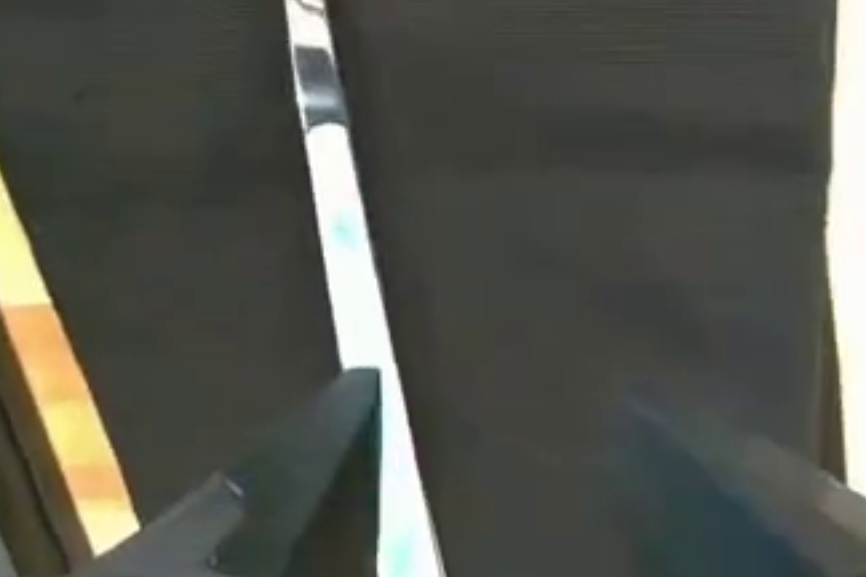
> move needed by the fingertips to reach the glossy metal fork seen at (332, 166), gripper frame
left 0.9 inches / up 0.8 inches / forward 1.5 inches
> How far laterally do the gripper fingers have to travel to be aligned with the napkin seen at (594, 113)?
right 0.7 inches
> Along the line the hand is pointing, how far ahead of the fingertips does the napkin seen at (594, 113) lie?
approx. 1.3 inches
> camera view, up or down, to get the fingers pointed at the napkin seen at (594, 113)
up
